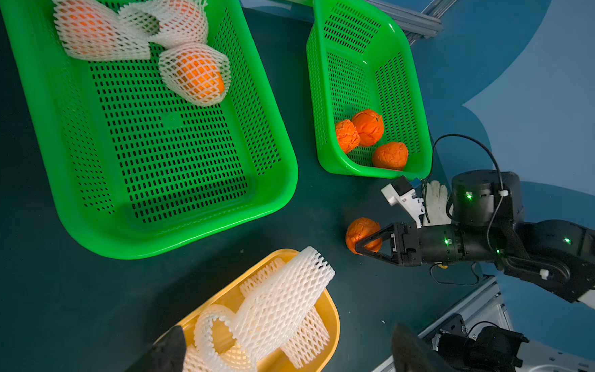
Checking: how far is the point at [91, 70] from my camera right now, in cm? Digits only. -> 31.9
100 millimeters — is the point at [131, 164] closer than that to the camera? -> No
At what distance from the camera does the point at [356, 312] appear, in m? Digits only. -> 0.422
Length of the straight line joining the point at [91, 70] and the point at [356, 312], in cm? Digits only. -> 56.3
